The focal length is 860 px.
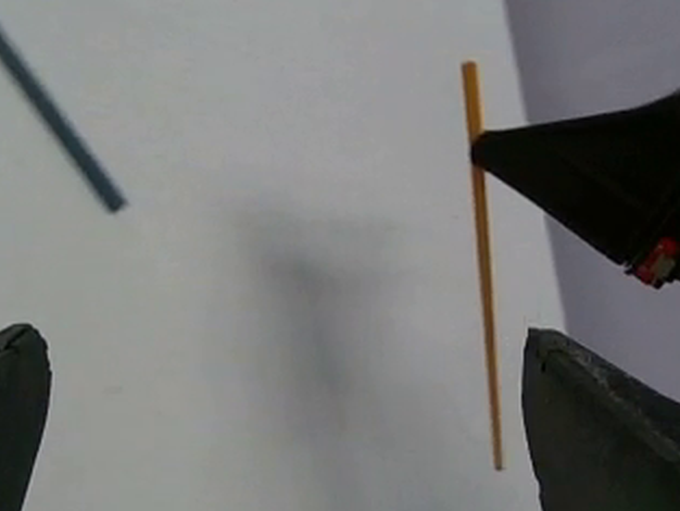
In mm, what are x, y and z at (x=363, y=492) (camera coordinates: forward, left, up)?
(489, -13, -135)

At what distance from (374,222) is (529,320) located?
0.242m

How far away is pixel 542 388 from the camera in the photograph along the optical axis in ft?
0.443

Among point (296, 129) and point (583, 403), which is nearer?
point (583, 403)

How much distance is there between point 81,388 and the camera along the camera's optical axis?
342 millimetres

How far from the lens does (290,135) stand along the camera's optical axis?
494mm

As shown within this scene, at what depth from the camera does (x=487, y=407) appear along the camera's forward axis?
0.618 m

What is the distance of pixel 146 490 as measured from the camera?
359mm

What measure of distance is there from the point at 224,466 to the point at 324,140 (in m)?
0.215

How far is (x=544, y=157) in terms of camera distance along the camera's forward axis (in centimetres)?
36.2

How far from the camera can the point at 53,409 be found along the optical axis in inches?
12.93

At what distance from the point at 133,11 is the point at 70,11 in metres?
0.040

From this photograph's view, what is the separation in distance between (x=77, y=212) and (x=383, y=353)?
23.7 centimetres

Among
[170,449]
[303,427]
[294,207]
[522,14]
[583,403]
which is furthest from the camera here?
[522,14]

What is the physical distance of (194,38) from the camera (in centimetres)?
44.0

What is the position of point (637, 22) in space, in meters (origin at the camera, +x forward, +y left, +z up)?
(0.829, -0.287, 0.225)

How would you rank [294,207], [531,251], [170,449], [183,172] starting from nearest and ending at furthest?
[170,449] → [183,172] → [294,207] → [531,251]

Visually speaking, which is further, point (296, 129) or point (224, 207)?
point (296, 129)

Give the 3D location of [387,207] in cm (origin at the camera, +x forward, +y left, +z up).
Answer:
(57.2, -3.2, 3.2)

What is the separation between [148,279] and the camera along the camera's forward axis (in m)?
0.382

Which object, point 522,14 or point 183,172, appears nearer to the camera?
point 183,172

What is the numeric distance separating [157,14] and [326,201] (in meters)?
0.152

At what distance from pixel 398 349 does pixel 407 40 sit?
242 millimetres
